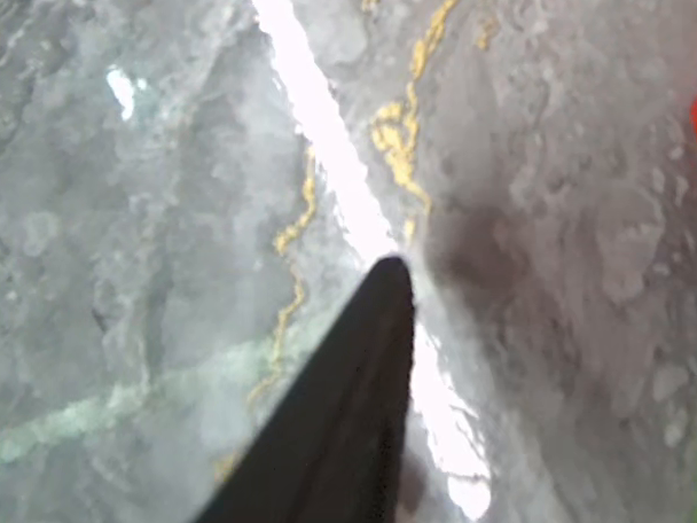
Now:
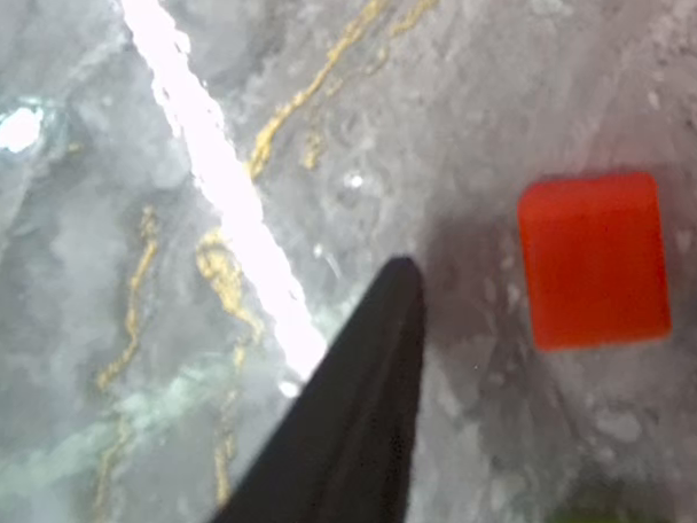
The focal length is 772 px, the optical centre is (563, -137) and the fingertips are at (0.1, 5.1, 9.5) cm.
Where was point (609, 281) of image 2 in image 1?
out of view
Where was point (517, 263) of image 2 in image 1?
[687, 154]
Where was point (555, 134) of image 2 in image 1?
out of view
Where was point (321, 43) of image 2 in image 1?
out of view
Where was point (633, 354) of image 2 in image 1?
out of view
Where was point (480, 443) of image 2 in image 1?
[644, 332]
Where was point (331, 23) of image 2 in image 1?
out of view
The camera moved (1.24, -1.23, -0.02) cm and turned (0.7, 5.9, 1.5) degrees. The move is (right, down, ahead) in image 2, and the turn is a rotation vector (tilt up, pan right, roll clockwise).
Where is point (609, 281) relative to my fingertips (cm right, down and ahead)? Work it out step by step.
In image 1: out of view, so can't triangulate
Depth by eye ≈ 9.2 cm
Right of the camera ≈ 0.5 cm
Down from the camera ≈ 4.6 cm
From the fingertips = (right, down, depth) − fingertips = (0.5, 4.6, 9.2) − (0.1, 5.1, 9.5) = (0.4, -0.5, -0.3) cm
Would the fingertips close on that exact spot? yes
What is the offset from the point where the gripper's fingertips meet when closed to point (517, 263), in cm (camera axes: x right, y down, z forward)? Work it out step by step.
In image 1: (687, 154)
Lens distortion: small
Without the rotation = (687, 154) rotated by (-0.7, -5.9, -1.5) degrees = (615, 159)
Disparity in y = 159 − 263 = -104 px
Pixels from centre = 159 − (-137) = 296 px
Depth = (focal length × move down − pixels from centre × move ahead) ÷ disparity = (772 × (-1.23) − 296 × (-0.02)) ÷ (-104) = (-949.56 − (-5.92)) ÷ (-104) = -943.64 ÷ (-104) = 9.1 cm
Right of the camera ≈ -0.5 cm
Down from the camera ≈ 4.4 cm
From the fingertips = (right, down, depth) − fingertips = (-0.5, 4.4, 9.1) − (0.1, 5.1, 9.5) = (-0.6, -0.7, -0.4) cm
Would the fingertips close on that exact spot? yes
